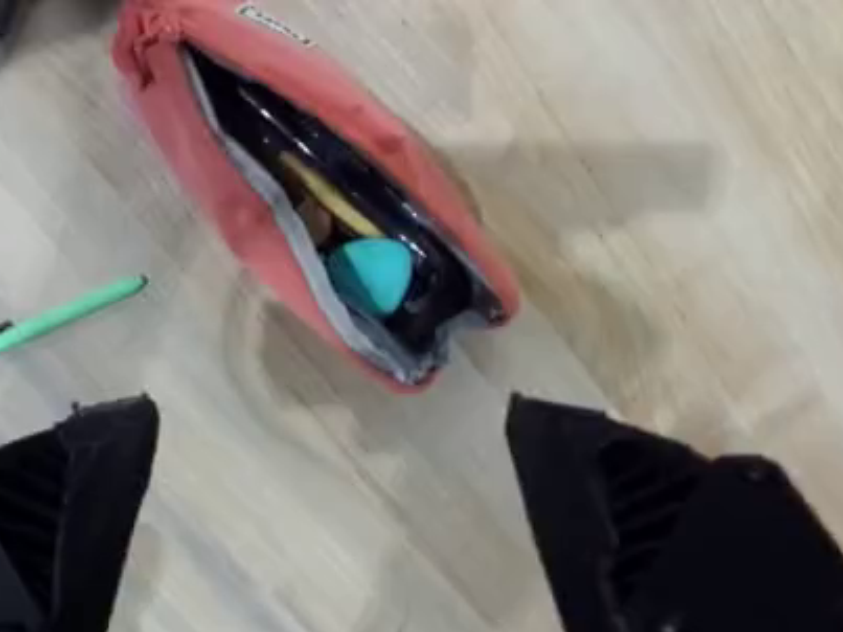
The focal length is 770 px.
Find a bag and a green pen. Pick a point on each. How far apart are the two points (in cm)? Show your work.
Bag: at (314, 178), depth ≈ 37.2 cm
Green pen: at (9, 335), depth ≈ 42.8 cm
Difference across the image ≈ 18.7 cm
Depth difference = 42.8 − 37.2 = 5.6 cm
Distance = √(difference across the image² + depth difference²) = √(18.7² + 5.6²) = 19.5 cm
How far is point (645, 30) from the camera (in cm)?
37.3
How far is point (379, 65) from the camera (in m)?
0.386
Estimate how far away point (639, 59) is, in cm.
37.6
